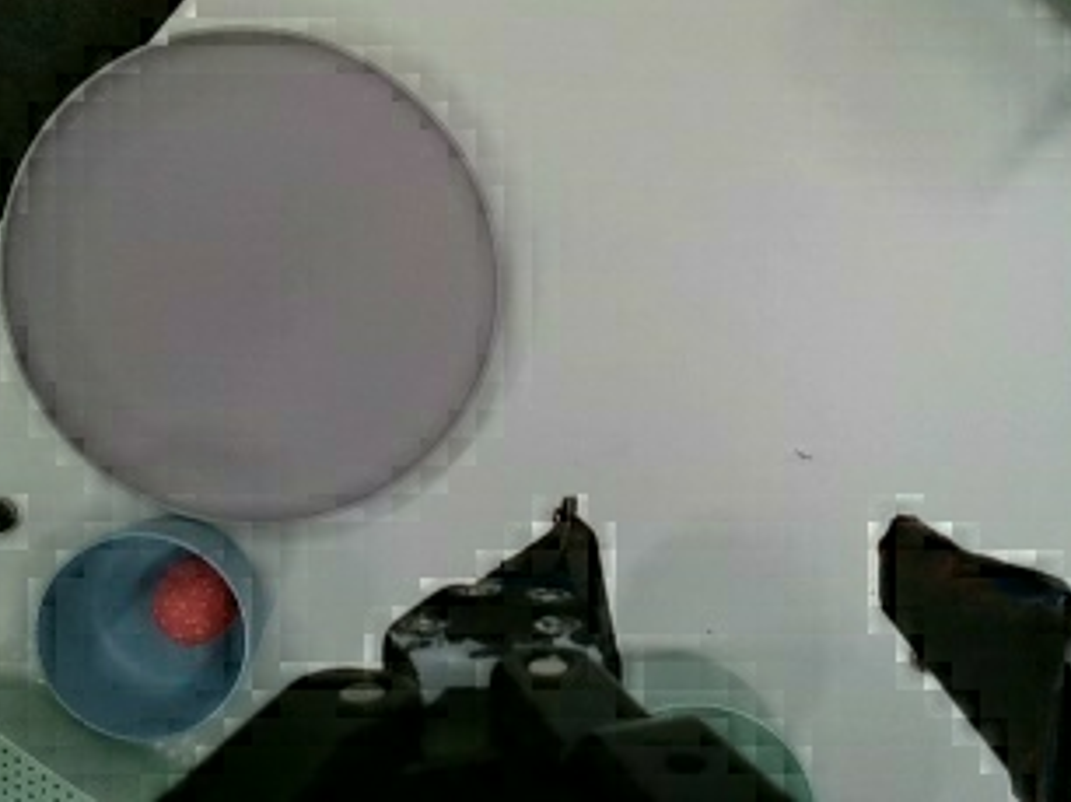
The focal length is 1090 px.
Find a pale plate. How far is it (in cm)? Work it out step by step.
Location: (250, 267)
Edges: (1, 274), (495, 274)
Size in the image = 495 - 1 = 494 px
True size ≈ 22.2 cm
Distance from the camera = focal length · true size / size in the image = 1090 · 22.2 / 494 = 49.0 cm
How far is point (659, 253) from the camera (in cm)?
51.2
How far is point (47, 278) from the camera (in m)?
0.50
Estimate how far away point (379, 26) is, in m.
0.50
